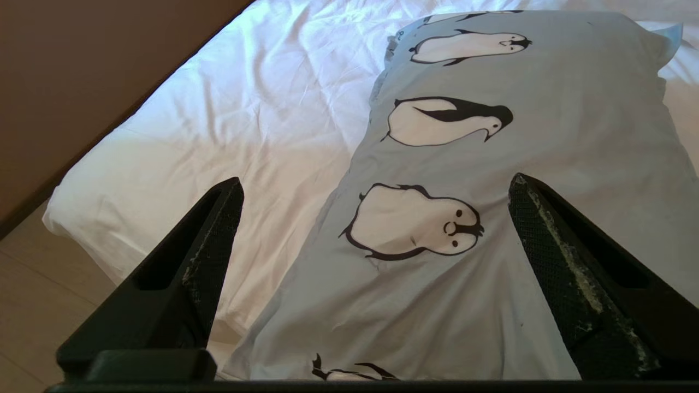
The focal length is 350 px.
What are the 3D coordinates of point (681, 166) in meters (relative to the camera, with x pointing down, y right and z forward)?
(-0.025, 0.260, 0.272)

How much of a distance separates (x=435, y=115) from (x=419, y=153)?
0.163ft

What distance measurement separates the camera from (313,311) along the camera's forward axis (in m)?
0.270

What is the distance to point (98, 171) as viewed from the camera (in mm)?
509

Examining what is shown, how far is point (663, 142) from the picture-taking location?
27.6 cm

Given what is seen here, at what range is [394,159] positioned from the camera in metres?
0.310

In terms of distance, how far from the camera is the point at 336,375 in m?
0.272

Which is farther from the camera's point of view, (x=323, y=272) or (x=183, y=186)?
(x=183, y=186)

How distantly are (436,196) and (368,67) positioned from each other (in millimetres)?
400

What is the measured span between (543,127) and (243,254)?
0.335 metres

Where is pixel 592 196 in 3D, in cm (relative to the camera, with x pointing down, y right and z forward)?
(-0.1, 16.1, 23.2)

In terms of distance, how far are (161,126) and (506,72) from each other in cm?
48.7

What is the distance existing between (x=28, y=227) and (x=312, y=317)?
1395 mm

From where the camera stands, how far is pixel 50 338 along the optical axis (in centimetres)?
97.2

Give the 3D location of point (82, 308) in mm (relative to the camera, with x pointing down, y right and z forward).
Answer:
(321, -778, 1001)

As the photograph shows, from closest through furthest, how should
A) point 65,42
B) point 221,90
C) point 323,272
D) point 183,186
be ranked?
point 323,272 → point 183,186 → point 221,90 → point 65,42

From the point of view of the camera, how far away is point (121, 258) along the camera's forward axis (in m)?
0.481

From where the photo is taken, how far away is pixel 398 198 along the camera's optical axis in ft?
0.901

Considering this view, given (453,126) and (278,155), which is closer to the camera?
(453,126)

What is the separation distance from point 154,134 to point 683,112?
0.772 m

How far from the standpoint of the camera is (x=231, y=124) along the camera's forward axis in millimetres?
526

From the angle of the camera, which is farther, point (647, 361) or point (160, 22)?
point (160, 22)

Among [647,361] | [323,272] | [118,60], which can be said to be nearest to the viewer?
[647,361]
